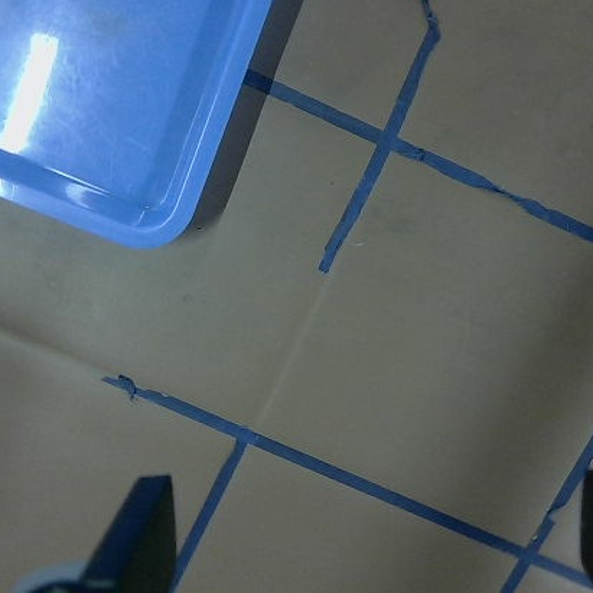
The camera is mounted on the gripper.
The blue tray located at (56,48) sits 45 cm from the camera.
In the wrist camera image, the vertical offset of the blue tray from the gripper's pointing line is 16 cm up.
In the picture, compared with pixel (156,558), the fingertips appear higher.
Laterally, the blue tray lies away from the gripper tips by 19 cm to the left.
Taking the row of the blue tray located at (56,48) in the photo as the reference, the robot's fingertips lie below it.
